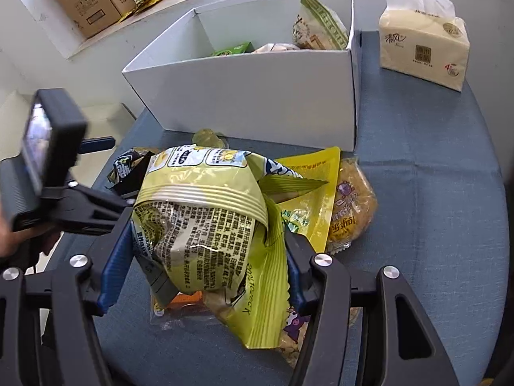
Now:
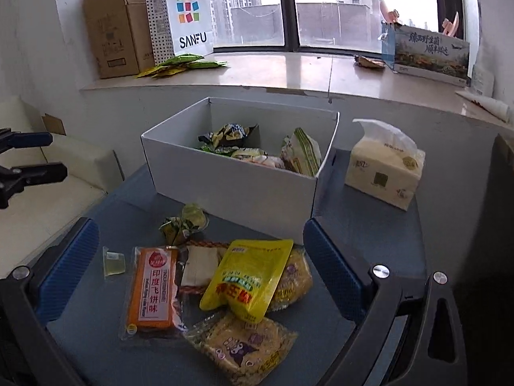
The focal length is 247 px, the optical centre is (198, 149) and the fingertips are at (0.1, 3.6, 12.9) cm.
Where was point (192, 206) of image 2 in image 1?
[203, 132]
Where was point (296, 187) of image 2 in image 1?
[326, 68]
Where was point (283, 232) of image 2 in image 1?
[324, 139]
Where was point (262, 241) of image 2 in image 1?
[299, 156]
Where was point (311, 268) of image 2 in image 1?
[371, 182]
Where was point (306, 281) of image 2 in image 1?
[369, 202]
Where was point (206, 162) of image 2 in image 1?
[205, 71]
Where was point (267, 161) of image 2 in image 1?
[276, 47]
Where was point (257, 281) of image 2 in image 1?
[303, 215]
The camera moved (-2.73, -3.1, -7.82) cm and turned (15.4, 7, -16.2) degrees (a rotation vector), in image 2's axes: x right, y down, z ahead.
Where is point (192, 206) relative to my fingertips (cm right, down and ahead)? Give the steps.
Same point in image 1: (203, 132)
Lens distortion: small
Without the rotation = (203, 132) rotated by (-15.4, -7, 16.2) degrees = (168, 196)
Disparity in x = 168 - 192 = -24 px
Pixels from centre = 168 - 198 = -30 px
Depth = (focal length * move right - pixels from centre * move ahead) / disparity = (247 * (-2.73) - (-30) * (-7.82)) / (-24) = (-674.31 - 234.6) / (-24) = -908.91 / (-24) = 37.9 cm
Right of the camera ≈ -1.1 cm
Down from the camera ≈ 8.9 cm
From the fingertips = (right, down, depth) - fingertips = (-1.1, 8.9, 37.9) - (0.1, 3.6, 12.9) = (-1.2, 5.3, 25.0) cm
Is that point where the fingertips would close? no
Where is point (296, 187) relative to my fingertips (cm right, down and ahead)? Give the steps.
Same point in image 1: (326, 68)
Lens distortion: too large to triangulate
Depth by eye ≈ 26.4 cm
Right of the camera ≈ 11.2 cm
Down from the camera ≈ 4.4 cm
From the fingertips = (right, down, depth) - fingertips = (11.2, 4.4, 26.4) - (0.1, 3.6, 12.9) = (11.1, 0.8, 13.5) cm
Is that point where the fingertips would close? no
